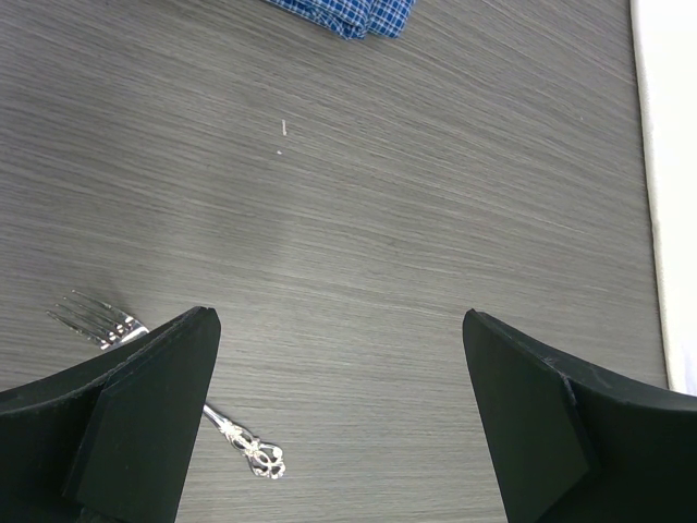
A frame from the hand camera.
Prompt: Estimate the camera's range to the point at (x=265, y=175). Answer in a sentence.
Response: In this image, the depth of the point at (x=265, y=175) is roughly 30 centimetres.

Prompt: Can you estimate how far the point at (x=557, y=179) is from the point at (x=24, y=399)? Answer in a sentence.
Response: The point at (x=557, y=179) lies at a distance from the point at (x=24, y=399) of about 43 centimetres.

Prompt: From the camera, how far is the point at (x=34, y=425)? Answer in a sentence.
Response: The camera sees the point at (x=34, y=425) at a depth of 6 centimetres.

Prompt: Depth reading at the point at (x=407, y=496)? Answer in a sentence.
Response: The depth of the point at (x=407, y=496) is 38 centimetres.

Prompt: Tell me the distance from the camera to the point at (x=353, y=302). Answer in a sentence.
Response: The range from the camera to the point at (x=353, y=302) is 34 centimetres.

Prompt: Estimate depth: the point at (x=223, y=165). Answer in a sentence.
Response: Judging by eye, the point at (x=223, y=165) is 29 centimetres from the camera.

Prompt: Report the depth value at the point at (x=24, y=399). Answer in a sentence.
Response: The picture puts the point at (x=24, y=399) at a depth of 7 centimetres.

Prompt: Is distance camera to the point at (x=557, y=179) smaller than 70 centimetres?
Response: Yes

